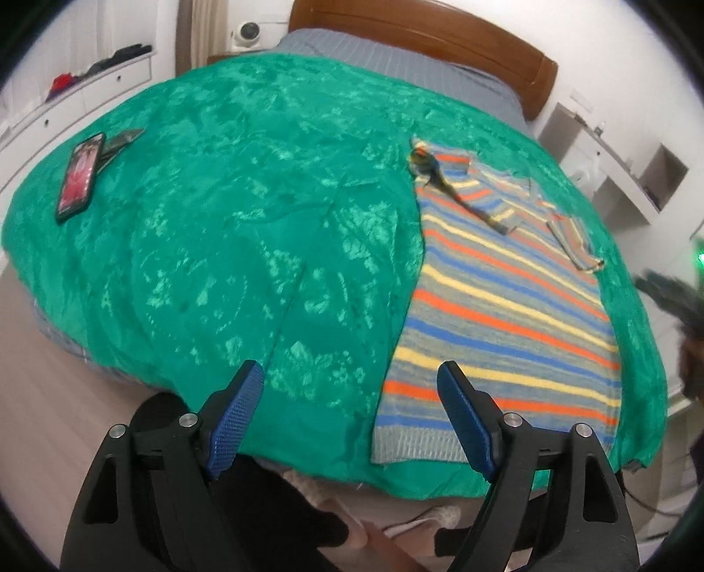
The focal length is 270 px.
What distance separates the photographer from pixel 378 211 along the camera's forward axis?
268mm

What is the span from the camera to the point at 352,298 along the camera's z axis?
0.212 m

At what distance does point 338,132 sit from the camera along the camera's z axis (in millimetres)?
364

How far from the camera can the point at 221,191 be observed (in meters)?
0.241

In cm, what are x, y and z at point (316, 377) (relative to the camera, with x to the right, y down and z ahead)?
(-2.4, 6.2, 18.4)

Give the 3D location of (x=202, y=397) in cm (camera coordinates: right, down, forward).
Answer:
(-10.6, 7.7, 16.3)

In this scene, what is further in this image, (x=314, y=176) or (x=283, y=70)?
(x=283, y=70)

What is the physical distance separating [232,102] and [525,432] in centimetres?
57.2

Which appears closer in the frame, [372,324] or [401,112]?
[372,324]

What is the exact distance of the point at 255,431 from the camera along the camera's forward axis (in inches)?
6.49

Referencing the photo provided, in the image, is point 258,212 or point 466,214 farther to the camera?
point 466,214

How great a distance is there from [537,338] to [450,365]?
0.192 meters

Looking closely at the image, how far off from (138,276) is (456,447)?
0.290m

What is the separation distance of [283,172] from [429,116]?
48.6 cm

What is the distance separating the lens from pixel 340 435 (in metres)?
0.173

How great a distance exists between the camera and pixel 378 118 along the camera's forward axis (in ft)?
1.453

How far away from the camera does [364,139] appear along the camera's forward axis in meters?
0.367

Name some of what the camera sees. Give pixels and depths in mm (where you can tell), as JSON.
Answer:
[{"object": "striped sweater", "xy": [506, 317], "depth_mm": 231}, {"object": "phone", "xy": [81, 175]}, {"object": "brown wooden headboard", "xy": [422, 39]}, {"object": "green bedspread", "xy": [228, 228], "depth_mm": 217}]
